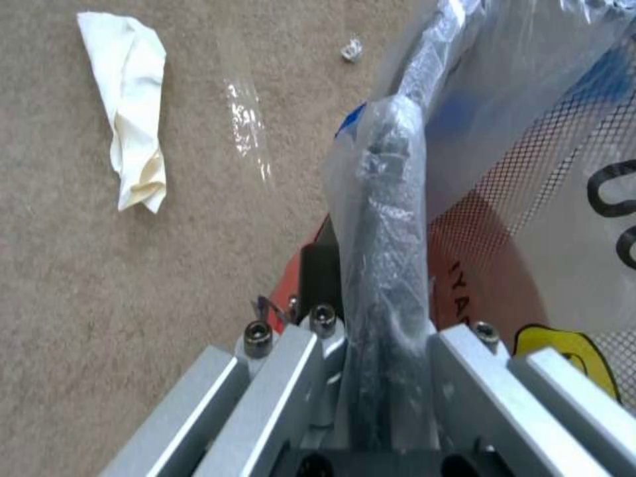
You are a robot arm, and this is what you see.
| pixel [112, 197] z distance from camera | 15 inches |
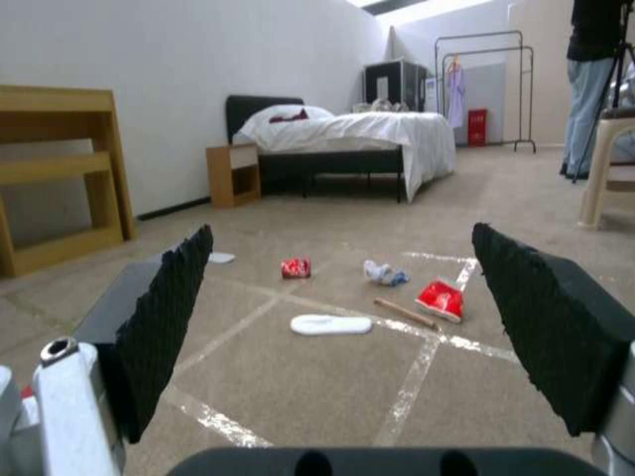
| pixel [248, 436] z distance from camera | 28 inches |
